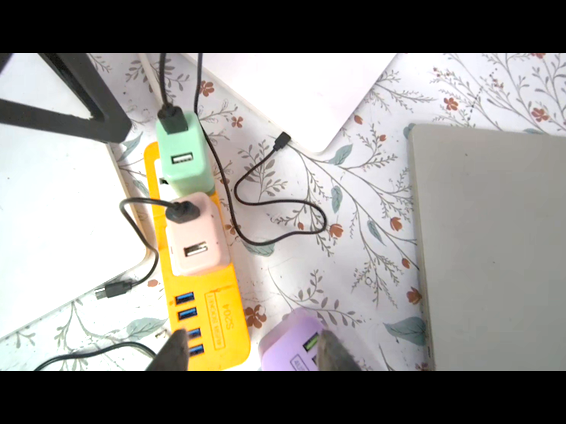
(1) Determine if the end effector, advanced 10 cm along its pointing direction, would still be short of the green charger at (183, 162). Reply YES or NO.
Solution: NO
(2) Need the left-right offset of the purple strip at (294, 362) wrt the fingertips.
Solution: 2.6 cm to the right
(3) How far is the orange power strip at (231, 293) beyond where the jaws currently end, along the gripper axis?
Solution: about 6.7 cm
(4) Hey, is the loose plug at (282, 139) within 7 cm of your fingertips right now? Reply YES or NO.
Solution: NO
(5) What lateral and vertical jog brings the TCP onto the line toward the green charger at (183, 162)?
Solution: 4.1 cm to the left; 4.0 cm up
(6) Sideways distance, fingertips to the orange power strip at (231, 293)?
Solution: 1.6 cm to the left
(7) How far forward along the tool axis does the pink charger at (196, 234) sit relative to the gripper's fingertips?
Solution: about 5.3 cm
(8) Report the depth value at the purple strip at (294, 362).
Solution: about 16.6 cm
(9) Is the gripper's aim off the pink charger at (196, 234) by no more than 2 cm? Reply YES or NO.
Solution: NO
